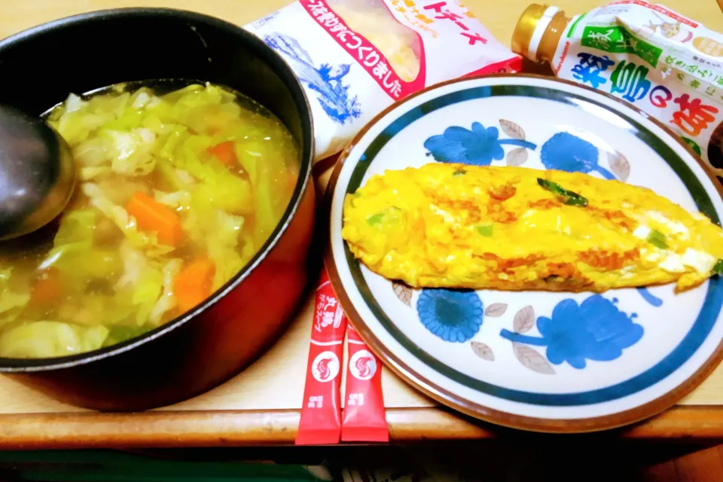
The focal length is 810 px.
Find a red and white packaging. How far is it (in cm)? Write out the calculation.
Position in the image: (324, 371)
Opposite edges: (318, 443), (325, 272)
Size in the image = √((325 − 318)² + (443 − 272)²) = 171 px
Actual size ≈ 9.0 cm
Depth = focal length × actual size / size in the image = 810 × 9.0 / 171 = 42.6 cm
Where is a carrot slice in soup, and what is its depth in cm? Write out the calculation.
Position in the image: (155, 218)
Opposite edges: (130, 198), (181, 239)
Size in the image = √((181 − 130)² + (239 − 198)²) = 65 px
Actual size ≈ 3.6 cm
Depth = focal length × actual size / size in the image = 810 × 3.6 / 65 = 44.9 cm
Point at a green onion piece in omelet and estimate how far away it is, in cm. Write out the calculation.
Position in the image: (562, 193)
Opposite edges: (537, 180), (587, 205)
Size in the image = √((587 − 537)² + (205 − 180)²) = 56 px
Actual size ≈ 3.3 cm
Depth = focal length × actual size / size in the image = 810 × 3.3 / 56 = 47.7 cm
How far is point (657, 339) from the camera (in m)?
0.432
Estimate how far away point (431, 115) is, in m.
0.511
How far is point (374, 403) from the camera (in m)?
0.415
